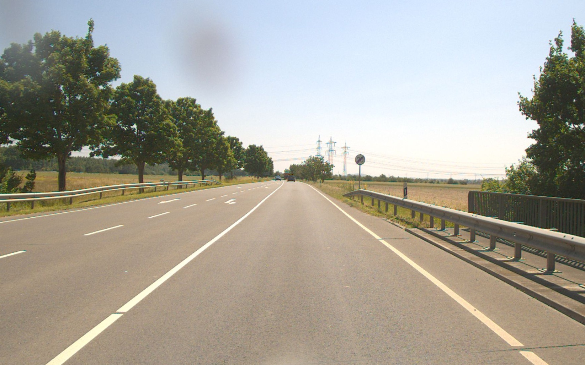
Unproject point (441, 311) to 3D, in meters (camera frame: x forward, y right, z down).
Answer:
(6.26, 1.63, 1.35)

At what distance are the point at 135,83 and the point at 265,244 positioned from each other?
120ft

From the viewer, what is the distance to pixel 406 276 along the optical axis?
27.5ft

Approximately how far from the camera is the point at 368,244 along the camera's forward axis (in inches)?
489

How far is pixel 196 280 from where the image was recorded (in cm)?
813

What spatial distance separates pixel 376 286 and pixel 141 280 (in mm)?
3258

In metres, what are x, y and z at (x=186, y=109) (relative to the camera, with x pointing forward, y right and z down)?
(62.32, -11.46, -7.58)

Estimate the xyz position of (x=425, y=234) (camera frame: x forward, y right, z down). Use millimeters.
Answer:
(13888, 3232, 1211)

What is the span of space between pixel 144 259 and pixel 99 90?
85.9ft

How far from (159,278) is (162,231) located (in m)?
7.14

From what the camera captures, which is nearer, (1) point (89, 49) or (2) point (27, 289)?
(2) point (27, 289)

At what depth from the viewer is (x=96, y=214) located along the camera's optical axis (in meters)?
21.7

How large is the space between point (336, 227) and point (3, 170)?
18624 millimetres

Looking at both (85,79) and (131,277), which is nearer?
(131,277)

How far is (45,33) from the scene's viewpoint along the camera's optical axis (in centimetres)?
3145

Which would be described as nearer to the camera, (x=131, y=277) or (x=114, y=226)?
(x=131, y=277)

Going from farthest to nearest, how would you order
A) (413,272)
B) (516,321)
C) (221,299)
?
(413,272), (221,299), (516,321)

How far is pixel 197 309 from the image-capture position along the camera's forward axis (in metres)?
6.43

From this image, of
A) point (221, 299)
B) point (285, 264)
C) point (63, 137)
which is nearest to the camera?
point (221, 299)

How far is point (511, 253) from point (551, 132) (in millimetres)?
10935

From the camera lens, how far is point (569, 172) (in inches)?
785

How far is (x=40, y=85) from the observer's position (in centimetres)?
3202

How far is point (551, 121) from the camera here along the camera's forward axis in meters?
20.7
